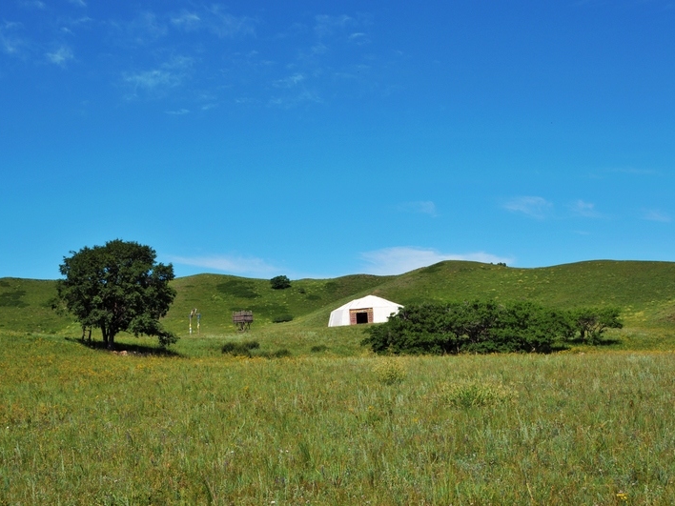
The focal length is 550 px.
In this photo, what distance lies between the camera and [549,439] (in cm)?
749

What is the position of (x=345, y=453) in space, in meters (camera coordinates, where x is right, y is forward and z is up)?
(0.11, 7.17, -2.61)

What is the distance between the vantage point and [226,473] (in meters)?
6.59

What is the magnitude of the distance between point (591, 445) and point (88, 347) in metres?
38.6

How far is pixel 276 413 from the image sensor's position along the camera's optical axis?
10.3 m

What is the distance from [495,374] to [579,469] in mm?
8780

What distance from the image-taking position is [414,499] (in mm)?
5402

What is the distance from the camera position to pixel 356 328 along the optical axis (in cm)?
5988

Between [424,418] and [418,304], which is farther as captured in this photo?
[418,304]

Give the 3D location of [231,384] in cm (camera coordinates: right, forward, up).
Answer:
(-289, 1502, -358)

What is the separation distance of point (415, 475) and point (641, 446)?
119 inches

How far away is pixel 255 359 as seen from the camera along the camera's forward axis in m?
26.2

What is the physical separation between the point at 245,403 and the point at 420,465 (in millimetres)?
5943

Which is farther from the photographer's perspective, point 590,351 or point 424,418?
point 590,351

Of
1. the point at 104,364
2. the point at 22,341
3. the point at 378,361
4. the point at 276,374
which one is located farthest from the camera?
the point at 22,341

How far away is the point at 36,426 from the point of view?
10.3 m

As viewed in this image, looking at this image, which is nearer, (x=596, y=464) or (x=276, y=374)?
(x=596, y=464)

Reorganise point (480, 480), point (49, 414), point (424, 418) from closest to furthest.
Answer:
point (480, 480) < point (424, 418) < point (49, 414)

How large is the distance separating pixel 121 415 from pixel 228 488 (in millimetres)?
5664

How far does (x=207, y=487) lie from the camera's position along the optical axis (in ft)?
20.1

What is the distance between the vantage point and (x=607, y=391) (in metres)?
11.1

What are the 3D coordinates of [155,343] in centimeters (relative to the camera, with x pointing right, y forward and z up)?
(-1692, 5164, -846)

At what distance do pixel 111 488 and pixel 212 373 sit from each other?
12.7 meters
